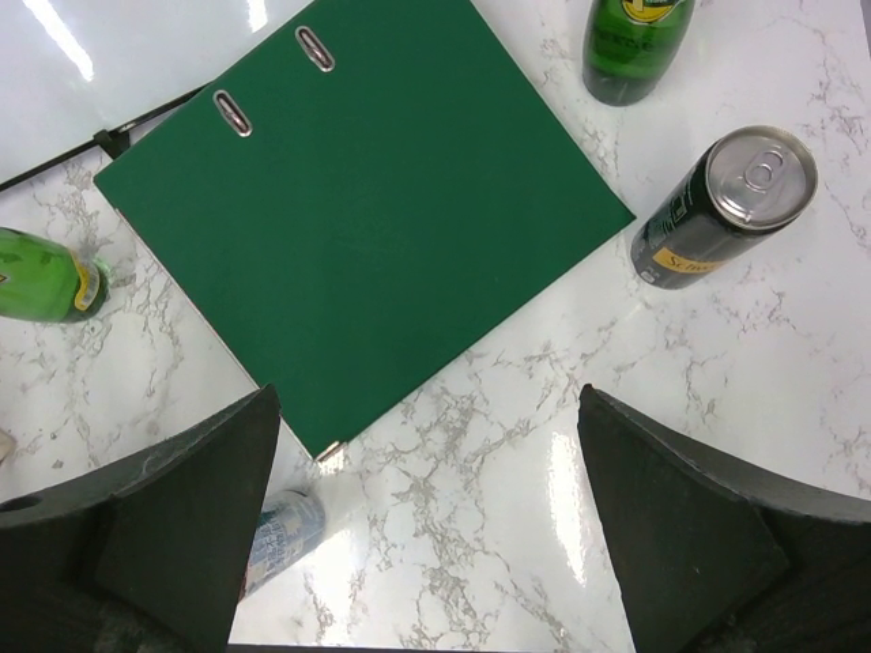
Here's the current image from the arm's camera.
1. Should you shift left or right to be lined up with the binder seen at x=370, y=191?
Left for the binder seen at x=370, y=191.
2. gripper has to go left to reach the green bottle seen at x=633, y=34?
no
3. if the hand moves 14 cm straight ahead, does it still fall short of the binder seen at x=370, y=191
yes
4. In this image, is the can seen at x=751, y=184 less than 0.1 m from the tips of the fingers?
no
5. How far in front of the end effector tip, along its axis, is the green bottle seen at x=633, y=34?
294 mm.
